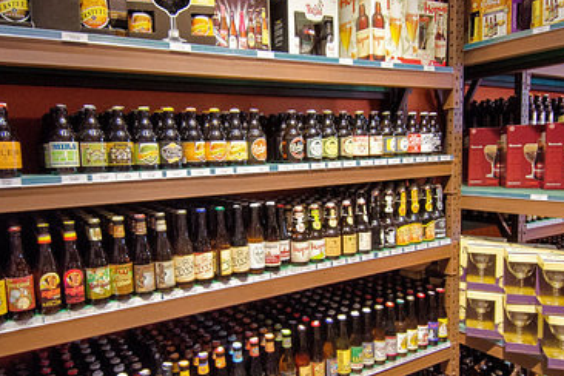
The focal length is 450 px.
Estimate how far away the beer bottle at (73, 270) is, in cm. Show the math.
Opposite edges: (71, 220), (74, 309)
Physical span ≈ 32.1 cm
Span in pixels = √((74 - 71)² + (309 - 220)²) = 89 px
Distance from the camera = focal length × physical span / span in pixels = 450 × 32.1 / 89 = 162.3 cm
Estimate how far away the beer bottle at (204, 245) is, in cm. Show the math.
Opposite edges: (202, 207), (205, 283)
Physical span ≈ 31.9 cm
Span in pixels = √((205 - 202)² + (283 - 207)²) = 76 px
Distance from the camera = focal length × physical span / span in pixels = 450 × 31.9 / 76 = 188.9 cm
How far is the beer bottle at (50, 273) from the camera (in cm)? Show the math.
Opposite edges: (42, 222), (49, 314)
Physical span ≈ 32.5 cm
Span in pixels = √((49 - 42)² + (314 - 222)²) = 92 px
Distance from the camera = focal length × physical span / span in pixels = 450 × 32.5 / 92 = 159.0 cm
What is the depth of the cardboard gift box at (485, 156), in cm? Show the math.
Opposite edges: (484, 127), (482, 186)
Physical span ≈ 34.4 cm
Span in pixels = √((484 - 482)² + (186 - 127)²) = 59 px
Distance from the camera = focal length × physical span / span in pixels = 450 × 34.4 / 59 = 262.4 cm
